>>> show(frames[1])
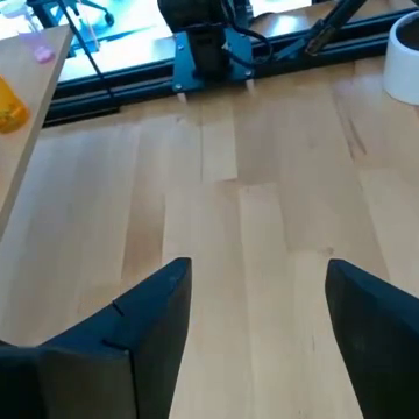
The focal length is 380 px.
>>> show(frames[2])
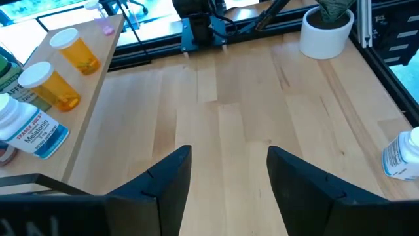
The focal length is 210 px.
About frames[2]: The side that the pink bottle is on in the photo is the left.
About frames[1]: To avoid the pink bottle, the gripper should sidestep right.
